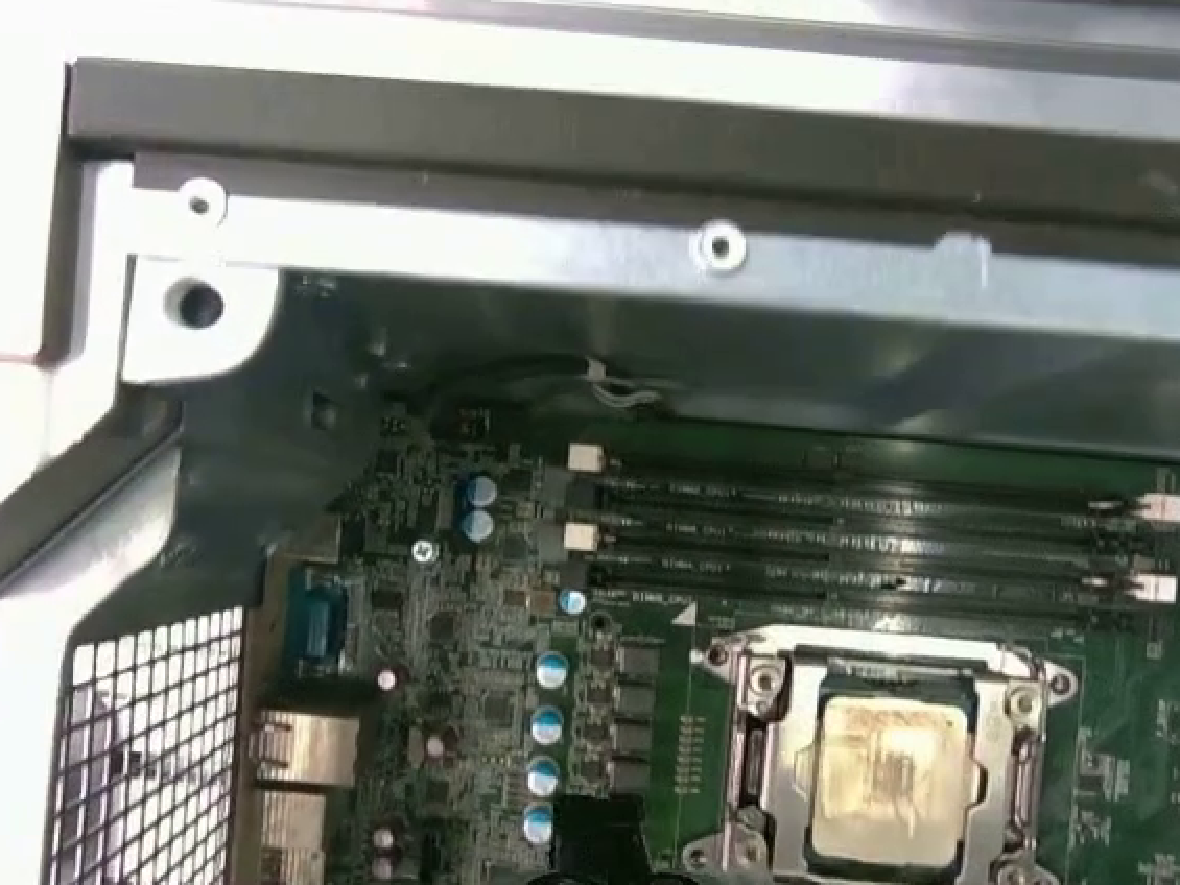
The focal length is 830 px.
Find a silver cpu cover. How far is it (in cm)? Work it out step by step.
Location: (886, 750)
Endpoints: (730, 762), (1038, 785)
Size in pixels = sqrt((1038 - 730)**2 + (785 - 762)**2) = 309 px
True size ~ 8.2 cm
Distance from the camera = focal length * true size / size in pixels = 830 * 8.2 / 309 = 22.0 cm
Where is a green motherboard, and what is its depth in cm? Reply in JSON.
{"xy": [533, 579], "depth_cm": 22.6}
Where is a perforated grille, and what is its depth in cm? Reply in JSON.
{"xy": [138, 860], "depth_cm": 14.9}
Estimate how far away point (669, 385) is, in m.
0.19
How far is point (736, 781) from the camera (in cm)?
22.1
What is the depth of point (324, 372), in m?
0.14
